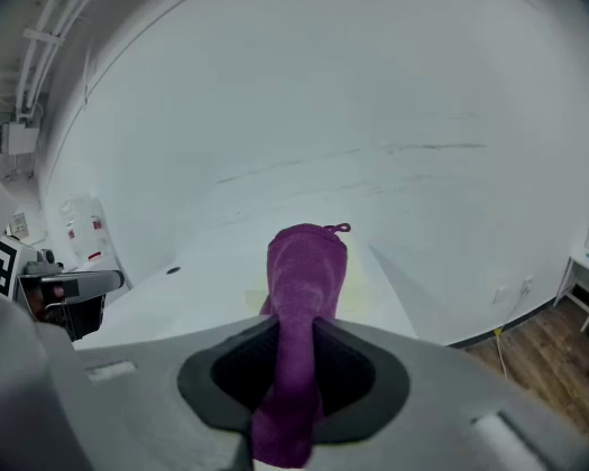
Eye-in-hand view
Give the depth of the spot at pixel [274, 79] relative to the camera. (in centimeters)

~45.8 cm

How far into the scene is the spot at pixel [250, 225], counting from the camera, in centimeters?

~64.3 cm

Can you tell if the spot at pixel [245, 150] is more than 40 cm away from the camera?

Yes

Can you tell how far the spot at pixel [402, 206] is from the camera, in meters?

~0.524 m

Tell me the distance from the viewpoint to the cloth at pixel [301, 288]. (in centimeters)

~10.6 cm

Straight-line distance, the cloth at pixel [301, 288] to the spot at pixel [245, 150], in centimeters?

~59.0 cm

